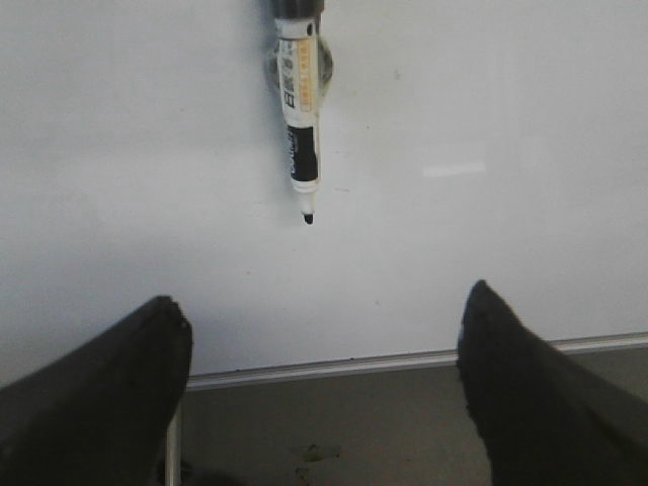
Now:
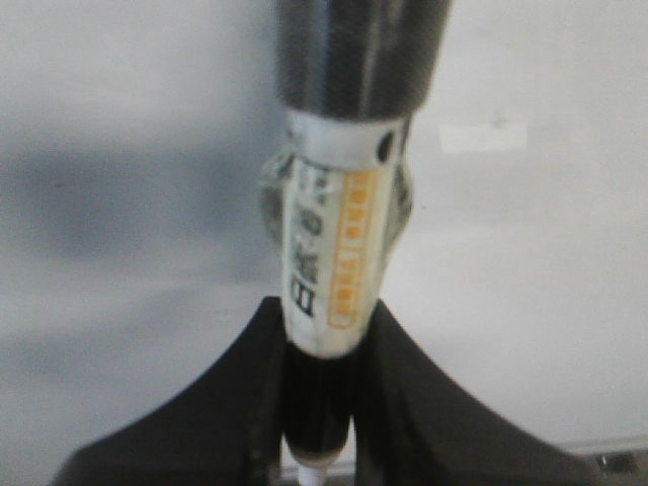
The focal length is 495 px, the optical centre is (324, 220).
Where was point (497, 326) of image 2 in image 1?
[417, 214]
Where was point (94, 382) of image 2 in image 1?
[172, 254]
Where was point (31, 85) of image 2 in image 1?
[179, 53]
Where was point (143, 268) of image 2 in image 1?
[214, 163]
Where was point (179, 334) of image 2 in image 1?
[228, 215]
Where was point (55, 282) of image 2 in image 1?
[165, 171]
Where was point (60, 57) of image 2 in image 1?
[194, 39]
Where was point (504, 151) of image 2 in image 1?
[400, 91]
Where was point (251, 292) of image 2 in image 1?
[271, 182]
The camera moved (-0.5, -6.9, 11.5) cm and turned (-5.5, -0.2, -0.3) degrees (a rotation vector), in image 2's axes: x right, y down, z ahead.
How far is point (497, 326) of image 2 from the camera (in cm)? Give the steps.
In image 1: (417, 214)
Lens distortion: small
Corrected for the turn = (417, 214) rotated by (5.5, 0.2, 0.3) degrees = (419, 167)
Disparity in y = 167 - 326 = -159 px
Pixels from centre = 167 - 220 = -53 px
Depth = (focal length * move down - pixels from centre * move ahead) / disparity = (495 * (-6.9) - (-53) * 11.5) / (-159) = (-3415.5 - (-609.5)) / (-159) = -2806 / (-159) = 17.6 cm
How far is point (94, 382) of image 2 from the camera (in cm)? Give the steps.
In image 1: (172, 254)
Lens distortion: small
Corrected for the turn = (172, 254) rotated by (5.5, 0.2, 0.3) degrees = (174, 206)
Disparity in y = 206 - 382 = -176 px
Pixels from centre = 206 - 220 = -14 px
Depth = (focal length * move down - pixels from centre * move ahead) / disparity = (495 * (-6.9) - (-14) * 11.5) / (-176) = (-3415.5 - (-161)) / (-176) = -3254.5 / (-176) = 18.5 cm
